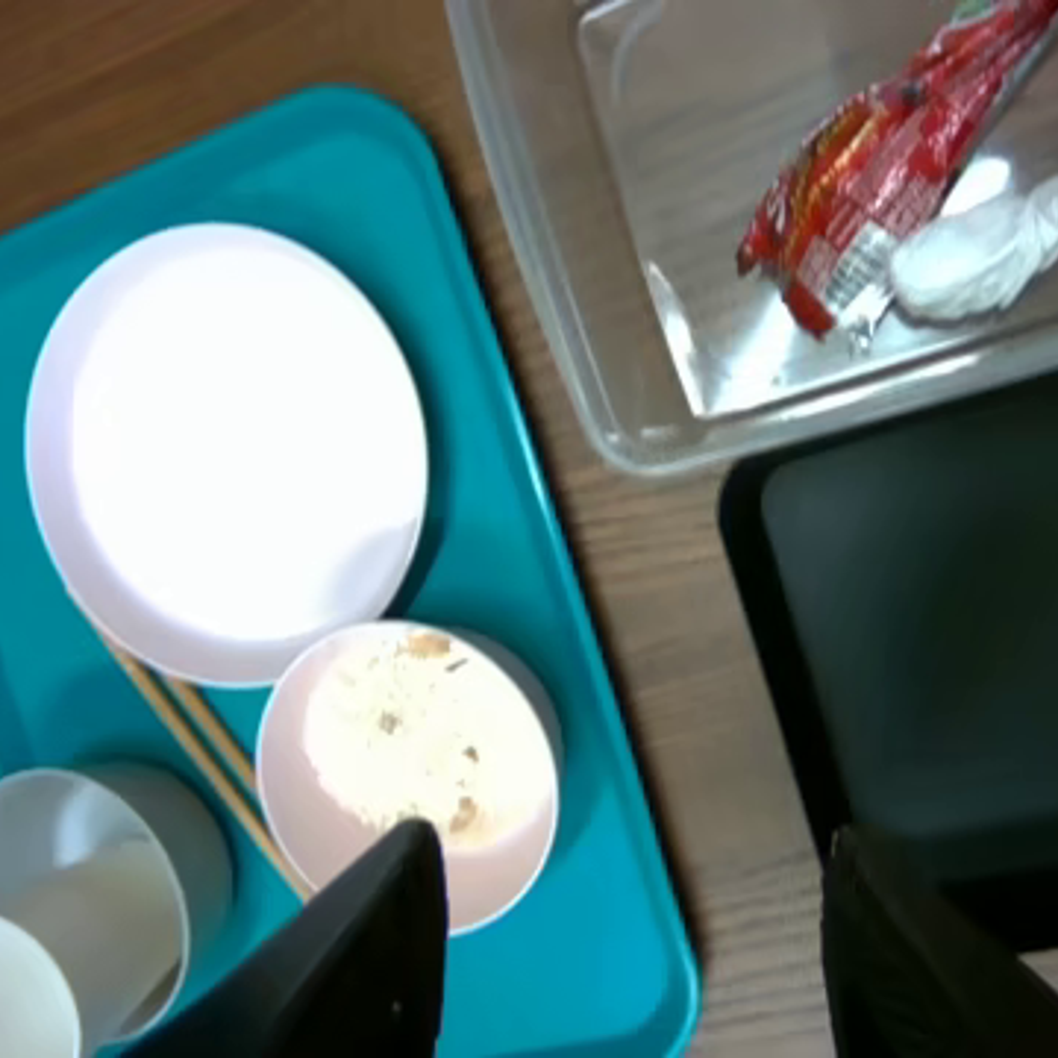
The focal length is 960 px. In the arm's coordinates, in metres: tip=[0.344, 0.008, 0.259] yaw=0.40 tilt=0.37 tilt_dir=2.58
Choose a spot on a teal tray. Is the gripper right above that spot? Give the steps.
Teal tray: pixel (574, 974)
Going straight down, the gripper lands at: (790, 529)
Gap right in the image ≈ -0.085 m
Gap up in the image ≈ -0.190 m
Image right, in the arm's axes = (cos(yaw), sin(yaw)) = (cos(0.40), sin(0.40)) = (0.921, 0.389)
Image up, in the arm's axes = (-sin(yaw), cos(yaw)) = (-0.389, 0.921)
Move = gap right × image right + gap up × image up = -0.085 × (0.921, 0.389) + (-0.190) × (-0.389, 0.921) = (-0.004, -0.208) m
Goal = tip + move = (0.344, 0.008) + (-0.004, -0.208) = (0.340, -0.200) m
Distance to move = √((-0.004)² + (-0.208)²) = 0.208 m
Lined up (within 0.02 m)? 0.208 ≥ 0.02, so no
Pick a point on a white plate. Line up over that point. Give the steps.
White plate: pixel (221, 421)
Going straight down, the gripper lands at: (790, 529)
Gap right in the image ≈ -0.234 m
Gap up in the image ≈ 0.039 m
Image right, in the arm's axes = (cos(yaw), sin(yaw)) = (cos(0.40), sin(0.40)) = (0.921, 0.389)
Image up, in the arm's axes = (-sin(yaw), cos(yaw)) = (-0.389, 0.921)
Move = gap right × image right + gap up × image up = -0.234 × (0.921, 0.389) + 0.039 × (-0.389, 0.921) = (-0.231, -0.055) m
Goal = tip + move = (0.344, 0.008) + (-0.231, -0.055) = (0.113, -0.047) m
Distance to move = √((-0.231)² + (-0.055)²) = 0.237 m
Lined up to begin with (within 0.02 m)? 0.237 ≥ 0.02, so no
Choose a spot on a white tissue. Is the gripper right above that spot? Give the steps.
White tissue: pixel (968, 263)
Going straight down, the gripper lands at: (790, 529)
Gap right in the image ≈ 0.056 m
Gap up in the image ≈ 0.092 m
Image right, in the arm's axes = (cos(yaw), sin(yaw)) = (cos(0.40), sin(0.40)) = (0.921, 0.389)
Image up, in the arm's axes = (-sin(yaw), cos(yaw)) = (-0.389, 0.921)
Move = gap right × image right + gap up × image up = 0.056 × (0.921, 0.389) + 0.092 × (-0.389, 0.921) = (0.016, 0.107) m
Goal = tip + move = (0.344, 0.008) + (0.016, 0.107) = (0.360, 0.115) m
Distance to move = √(0.016² + 0.107²) = 0.108 m
Lined up (within 0.02 m)? 0.108 ≥ 0.02, so no
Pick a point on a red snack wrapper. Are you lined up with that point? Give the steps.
Red snack wrapper: pixel (862, 186)
Going straight down, the gripper lands at: (790, 529)
Gap right in the image ≈ 0.022 m
Gap up in the image ≈ 0.117 m
Image right, in the arm's axes = (cos(yaw), sin(yaw)) = (cos(0.40), sin(0.40)) = (0.921, 0.389)
Image up, in the arm's axes = (-sin(yaw), cos(yaw)) = (-0.389, 0.921)
Move = gap right × image right + gap up × image up = 0.022 × (0.921, 0.389) + 0.117 × (-0.389, 0.921) = (-0.025, 0.116) m
Goal = tip + move = (0.344, 0.008) + (-0.025, 0.116) = (0.319, 0.124) m
Distance to move = √((-0.025)² + 0.116²) = 0.119 m
Lined up (within 0.02 m)? 0.119 ≥ 0.02, so no
